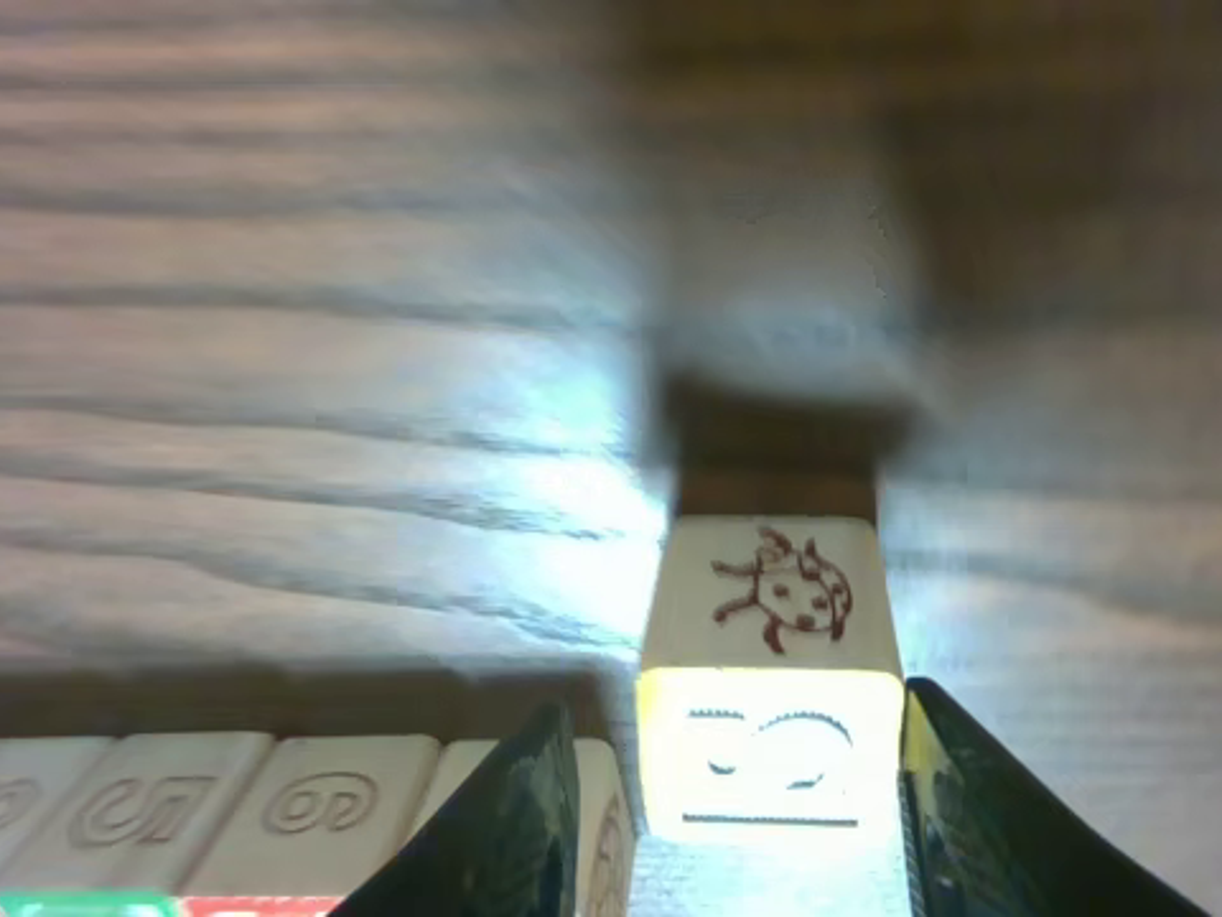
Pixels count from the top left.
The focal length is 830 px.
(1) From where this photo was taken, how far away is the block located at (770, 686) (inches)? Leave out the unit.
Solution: 3.7
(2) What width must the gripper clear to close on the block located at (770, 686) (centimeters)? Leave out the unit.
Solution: 2.9
